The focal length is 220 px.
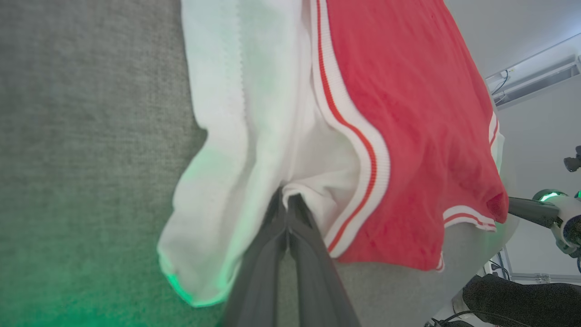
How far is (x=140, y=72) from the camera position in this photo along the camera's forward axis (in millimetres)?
69

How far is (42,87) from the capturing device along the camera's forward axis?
0.05 m

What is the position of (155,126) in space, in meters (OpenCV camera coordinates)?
(-0.042, -0.010, 0.070)

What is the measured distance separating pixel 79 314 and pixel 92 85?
0.06 metres

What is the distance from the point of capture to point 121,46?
65 millimetres

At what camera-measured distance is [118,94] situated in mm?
64

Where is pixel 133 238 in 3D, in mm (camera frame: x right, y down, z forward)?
(-45, 24, 64)

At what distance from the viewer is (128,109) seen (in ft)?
0.21

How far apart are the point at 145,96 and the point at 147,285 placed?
0.189 ft

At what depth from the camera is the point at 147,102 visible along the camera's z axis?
2.72 inches

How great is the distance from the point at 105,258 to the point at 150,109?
1.76 inches

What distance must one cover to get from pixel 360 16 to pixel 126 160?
0.451 ft

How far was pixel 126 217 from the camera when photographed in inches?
2.50

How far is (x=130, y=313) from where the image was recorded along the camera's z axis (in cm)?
6.1

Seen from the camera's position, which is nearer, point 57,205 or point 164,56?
point 57,205

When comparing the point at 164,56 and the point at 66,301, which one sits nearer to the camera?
the point at 66,301

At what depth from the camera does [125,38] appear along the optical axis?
0.07 m

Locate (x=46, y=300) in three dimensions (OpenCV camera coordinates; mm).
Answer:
(-59, 35, 51)

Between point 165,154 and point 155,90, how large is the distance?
21mm
